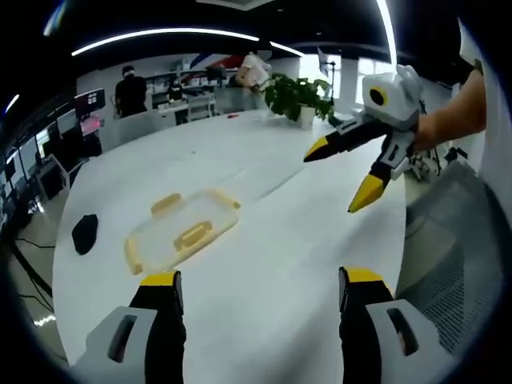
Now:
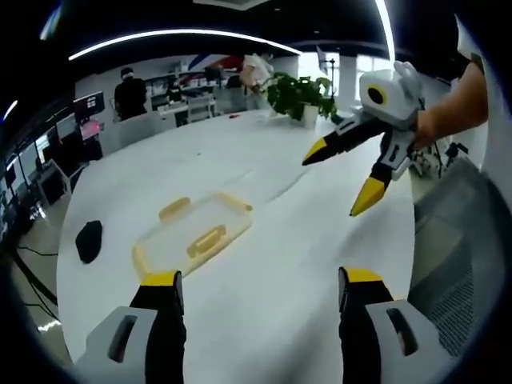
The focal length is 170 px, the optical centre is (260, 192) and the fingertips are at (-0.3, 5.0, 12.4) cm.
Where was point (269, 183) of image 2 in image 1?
[260, 182]
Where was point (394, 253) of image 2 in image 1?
[389, 254]
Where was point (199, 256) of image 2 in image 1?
[185, 249]
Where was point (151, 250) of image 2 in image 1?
[143, 244]
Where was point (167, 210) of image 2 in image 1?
[159, 205]
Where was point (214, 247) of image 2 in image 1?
[200, 241]
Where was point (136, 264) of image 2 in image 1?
[128, 256]
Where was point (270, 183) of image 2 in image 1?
[261, 182]
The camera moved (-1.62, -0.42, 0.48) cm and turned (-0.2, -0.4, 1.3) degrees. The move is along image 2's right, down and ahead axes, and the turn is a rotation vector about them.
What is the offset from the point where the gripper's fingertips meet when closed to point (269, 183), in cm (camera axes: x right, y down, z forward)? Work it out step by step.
Same point in image 1: (260, 182)
Lens distortion: small
Corrected for the turn = (260, 182) rotated by (0.2, 0.4, -1.3) degrees = (261, 181)
Disparity in x = 261 − 269 = -8 px, too small to triangulate
Estimated depth ≈ 35.2 cm
Right of the camera = (x − centre x) × depth ÷ focal length = (269 − 260) × 35.2 ÷ 170 = 1.9 cm
Down from the camera = (y − centre y) × depth ÷ focal length = (183 − 192) × 35.2 ÷ 170 = -1.9 cm
From the fingertips = (right, down, depth) − fingertips = (1.9, -1.9, 35.2) − (-0.3, 5.0, 12.4) = (2.2, -6.9, 22.8) cm
Would closing now pinch that exact spot? no
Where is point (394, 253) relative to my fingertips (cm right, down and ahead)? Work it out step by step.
Same point in image 1: (389, 254)
Lens distortion: too large to triangulate
Estimated depth ≈ 18.6 cm
Right of the camera ≈ 20.5 cm
Down from the camera ≈ 9.3 cm
From the fingertips = (right, down, depth) − fingertips = (20.5, 9.3, 18.6) − (-0.3, 5.0, 12.4) = (20.8, 4.3, 6.2) cm
Would closing now pinch that exact spot? no
